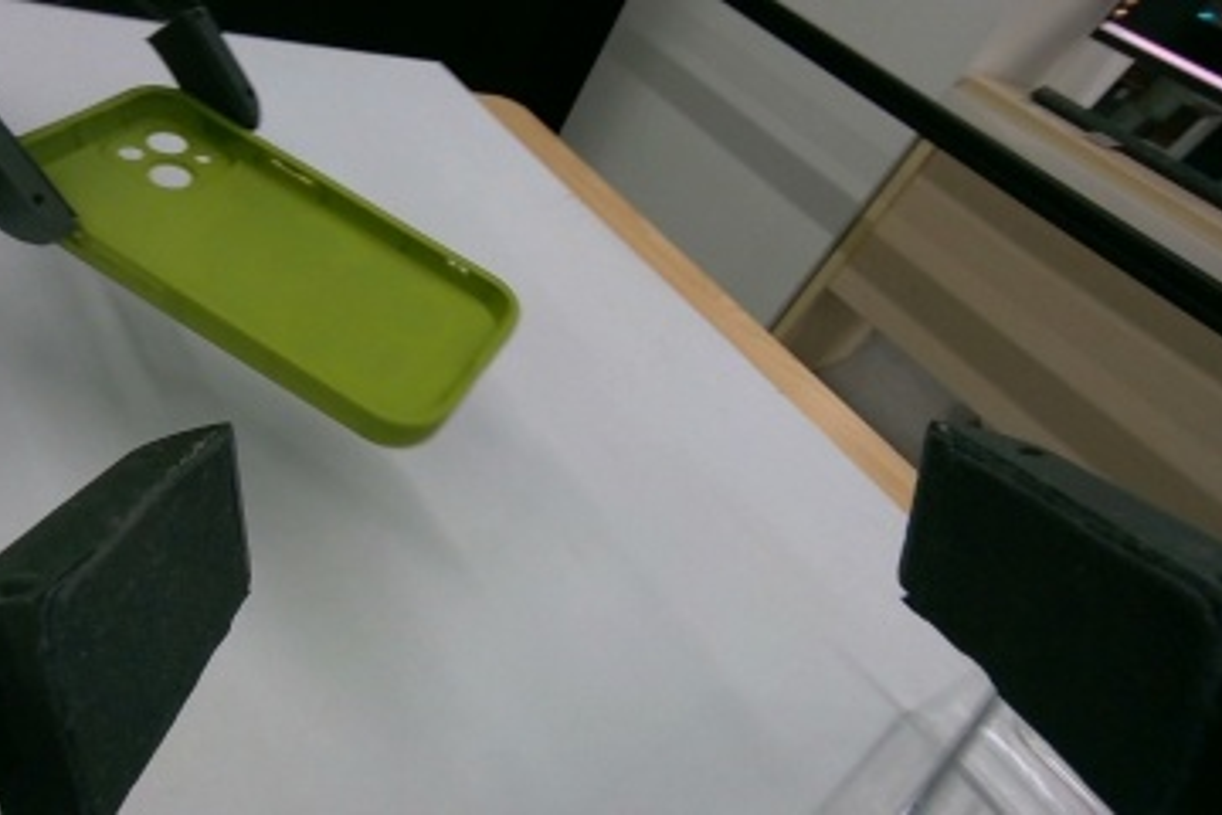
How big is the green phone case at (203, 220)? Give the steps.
Real size: about 15.3 cm
Opposite edges: (47, 127), (469, 380)
Size in pixels = sqrt((469 - 47)^2 + (380 - 127)^2) = 492 px
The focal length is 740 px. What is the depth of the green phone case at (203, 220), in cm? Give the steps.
Depth = focal length * real size / size in pixels = 740 * 15.3 / 492 = 23.0 cm
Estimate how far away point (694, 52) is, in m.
1.525
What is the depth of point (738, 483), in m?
0.368
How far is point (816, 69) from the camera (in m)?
1.356
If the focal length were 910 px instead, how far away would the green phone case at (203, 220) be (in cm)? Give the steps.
Depth = focal length * real size / size in pixels = 910 * 15.3 / 492 = 28.3 cm
